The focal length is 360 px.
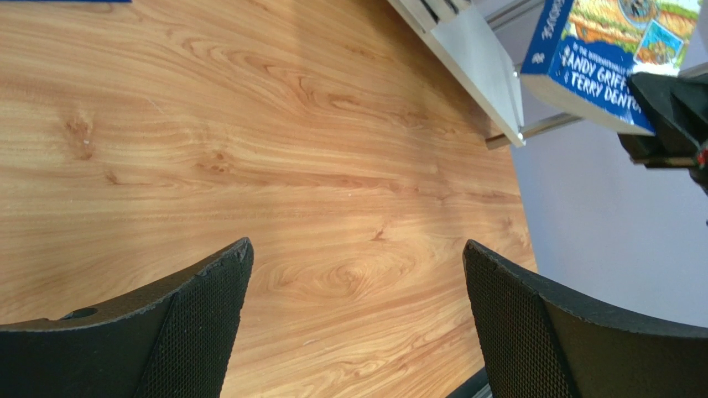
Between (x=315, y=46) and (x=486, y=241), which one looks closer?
(x=315, y=46)

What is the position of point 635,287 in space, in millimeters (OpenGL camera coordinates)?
(533, -164, -685)

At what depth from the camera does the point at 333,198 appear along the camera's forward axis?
14.59 inches

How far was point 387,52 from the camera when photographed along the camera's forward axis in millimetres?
512

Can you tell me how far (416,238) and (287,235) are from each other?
199 millimetres

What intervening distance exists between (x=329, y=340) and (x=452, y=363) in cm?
21.3

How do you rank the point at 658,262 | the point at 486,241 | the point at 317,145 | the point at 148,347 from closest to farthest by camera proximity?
the point at 148,347, the point at 317,145, the point at 486,241, the point at 658,262

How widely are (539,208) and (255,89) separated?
0.67 meters

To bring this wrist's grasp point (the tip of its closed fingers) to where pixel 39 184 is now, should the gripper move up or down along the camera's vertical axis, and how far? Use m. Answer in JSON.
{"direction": "up", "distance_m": 0.029}

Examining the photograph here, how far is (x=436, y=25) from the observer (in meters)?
0.45

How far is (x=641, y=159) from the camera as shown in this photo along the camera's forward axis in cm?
33.3

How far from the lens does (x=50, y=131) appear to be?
0.694 ft

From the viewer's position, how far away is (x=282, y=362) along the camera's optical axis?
11.34 inches

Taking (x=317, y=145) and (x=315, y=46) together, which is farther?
(x=315, y=46)

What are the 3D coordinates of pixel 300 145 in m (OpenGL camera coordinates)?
(-0.058, 0.056, -0.353)

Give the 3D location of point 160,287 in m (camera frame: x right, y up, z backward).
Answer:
(-0.052, -0.022, -0.093)

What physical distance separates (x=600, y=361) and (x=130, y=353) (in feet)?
0.29

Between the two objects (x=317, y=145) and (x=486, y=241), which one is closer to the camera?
(x=317, y=145)

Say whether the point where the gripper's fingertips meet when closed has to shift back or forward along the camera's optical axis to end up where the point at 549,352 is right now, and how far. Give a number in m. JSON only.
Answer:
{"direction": "back", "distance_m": 0.068}

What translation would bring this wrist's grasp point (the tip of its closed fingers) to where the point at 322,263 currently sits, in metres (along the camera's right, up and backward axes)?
(-0.034, -0.040, -0.192)

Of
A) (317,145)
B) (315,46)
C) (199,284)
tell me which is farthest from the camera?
(315,46)

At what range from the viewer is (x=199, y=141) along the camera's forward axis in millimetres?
278

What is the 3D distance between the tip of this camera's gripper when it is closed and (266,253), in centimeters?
17.0

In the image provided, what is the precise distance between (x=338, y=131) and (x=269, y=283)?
186 mm

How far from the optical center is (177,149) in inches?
10.40

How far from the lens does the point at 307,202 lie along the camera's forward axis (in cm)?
34.4

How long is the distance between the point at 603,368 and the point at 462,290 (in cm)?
47.4
